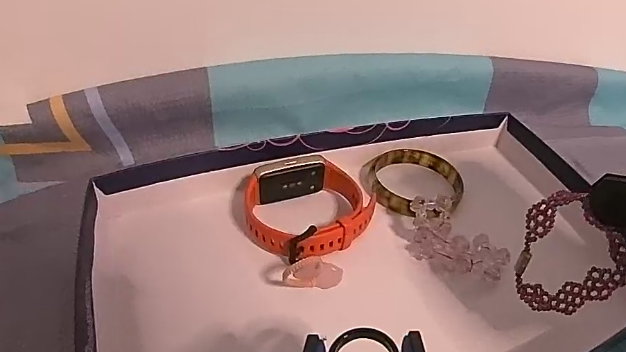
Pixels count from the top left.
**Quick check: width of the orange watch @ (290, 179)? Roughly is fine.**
Roughly 7 centimeters.

